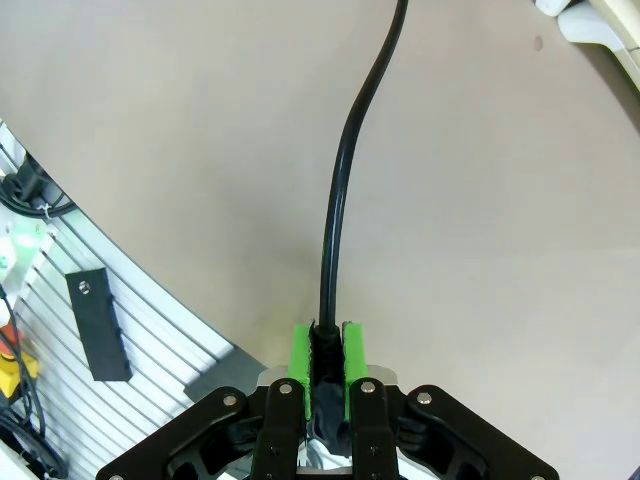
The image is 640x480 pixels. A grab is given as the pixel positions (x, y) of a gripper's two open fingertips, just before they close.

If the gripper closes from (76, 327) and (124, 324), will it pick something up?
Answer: Yes

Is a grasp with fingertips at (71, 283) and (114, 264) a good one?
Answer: No

